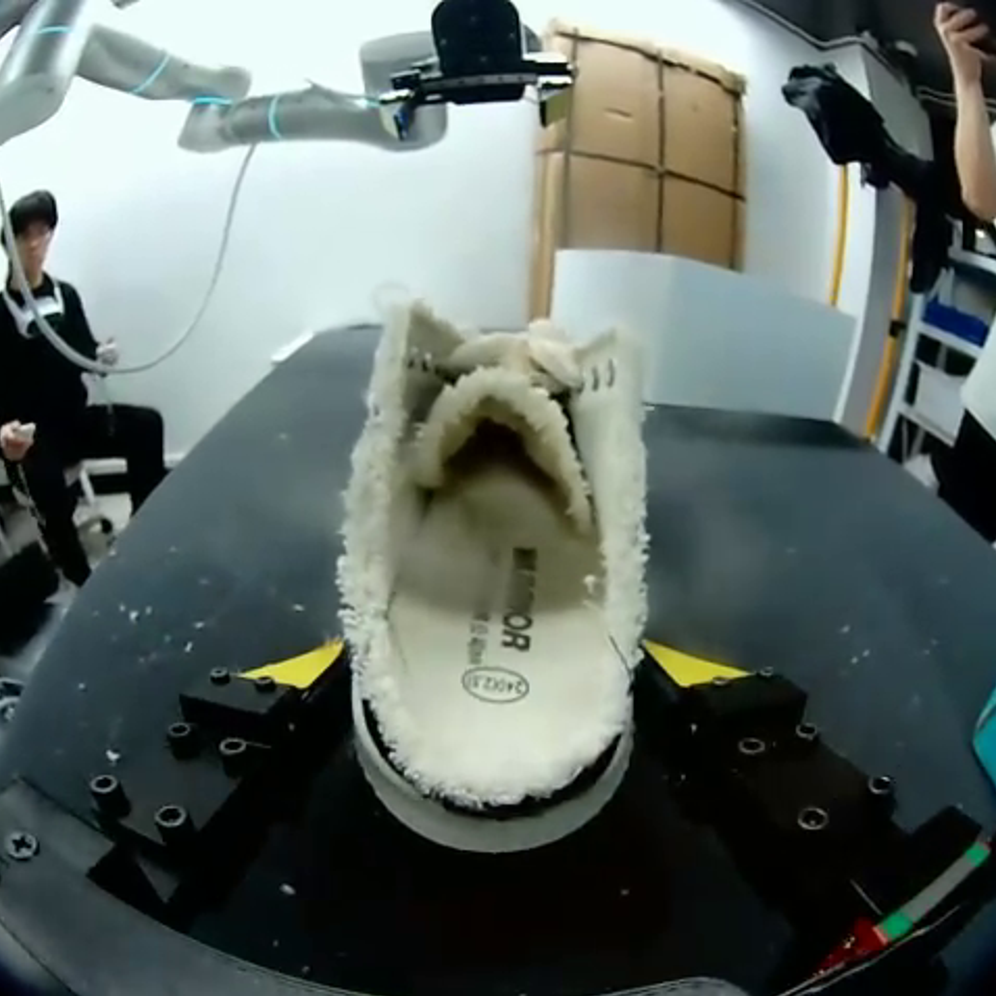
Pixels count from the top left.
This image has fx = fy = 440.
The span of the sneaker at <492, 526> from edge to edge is 2.8 inches.
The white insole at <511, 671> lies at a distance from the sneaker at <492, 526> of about 2.3 inches.
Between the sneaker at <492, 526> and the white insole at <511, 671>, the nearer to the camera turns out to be the white insole.
